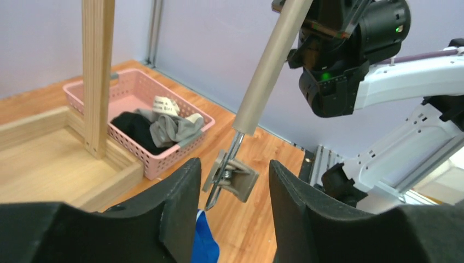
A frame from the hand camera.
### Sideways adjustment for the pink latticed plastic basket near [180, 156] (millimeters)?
134 mm to the left

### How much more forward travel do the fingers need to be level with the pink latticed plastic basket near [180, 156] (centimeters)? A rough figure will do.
around 23 cm

